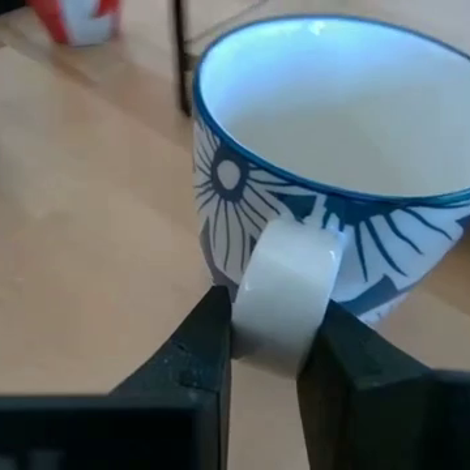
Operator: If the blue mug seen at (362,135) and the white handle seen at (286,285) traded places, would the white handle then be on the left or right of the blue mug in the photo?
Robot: right
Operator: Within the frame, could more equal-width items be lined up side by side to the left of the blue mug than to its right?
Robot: yes
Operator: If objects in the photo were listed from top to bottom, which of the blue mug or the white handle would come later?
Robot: the white handle
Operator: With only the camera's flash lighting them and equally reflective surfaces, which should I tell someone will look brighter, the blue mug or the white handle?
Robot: the white handle
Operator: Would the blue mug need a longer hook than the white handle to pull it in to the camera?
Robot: yes
